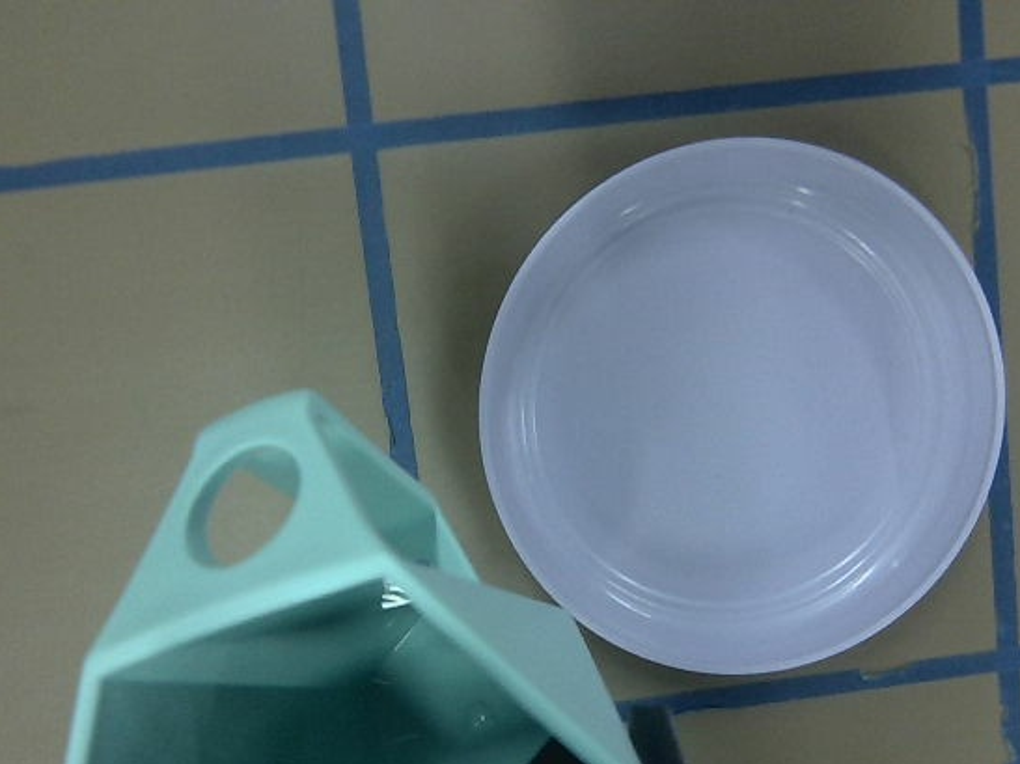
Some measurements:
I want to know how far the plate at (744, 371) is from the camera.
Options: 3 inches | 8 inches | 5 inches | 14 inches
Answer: 14 inches
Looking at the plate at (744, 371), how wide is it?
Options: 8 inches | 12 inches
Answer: 8 inches
